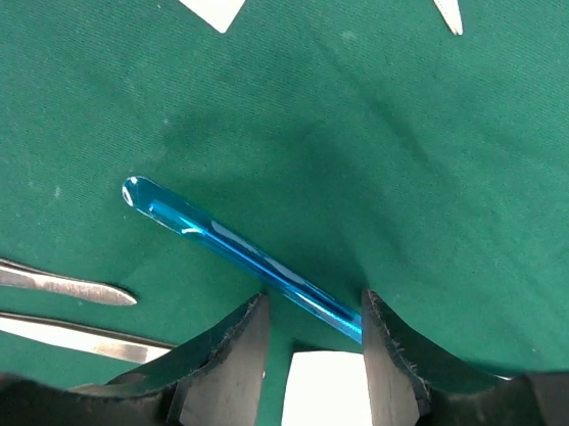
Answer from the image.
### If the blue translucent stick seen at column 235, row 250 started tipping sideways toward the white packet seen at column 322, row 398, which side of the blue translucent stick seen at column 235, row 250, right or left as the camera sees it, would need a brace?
right

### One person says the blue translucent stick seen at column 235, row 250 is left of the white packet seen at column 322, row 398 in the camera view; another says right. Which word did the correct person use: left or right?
left

